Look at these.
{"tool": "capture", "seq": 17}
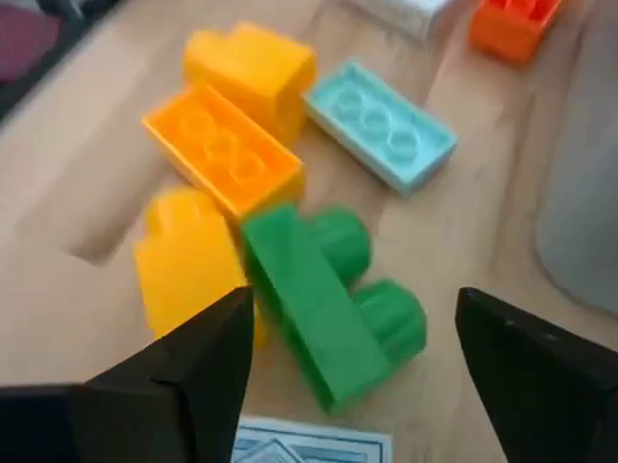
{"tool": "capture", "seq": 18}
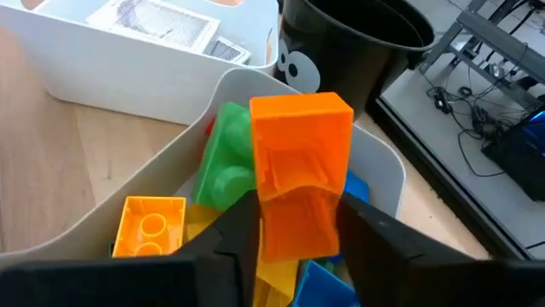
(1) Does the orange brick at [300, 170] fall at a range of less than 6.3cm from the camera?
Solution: No.
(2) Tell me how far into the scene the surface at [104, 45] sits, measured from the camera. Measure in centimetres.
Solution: 18.4cm.
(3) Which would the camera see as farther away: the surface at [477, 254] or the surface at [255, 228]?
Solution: The surface at [477, 254].
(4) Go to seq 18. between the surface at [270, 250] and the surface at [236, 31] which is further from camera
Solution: The surface at [236, 31].
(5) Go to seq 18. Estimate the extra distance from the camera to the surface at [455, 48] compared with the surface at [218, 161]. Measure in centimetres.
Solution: 218.7cm.
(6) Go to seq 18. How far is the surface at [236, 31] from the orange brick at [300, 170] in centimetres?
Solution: 25.3cm.
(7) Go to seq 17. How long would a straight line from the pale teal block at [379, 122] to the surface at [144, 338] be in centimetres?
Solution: 12.4cm.
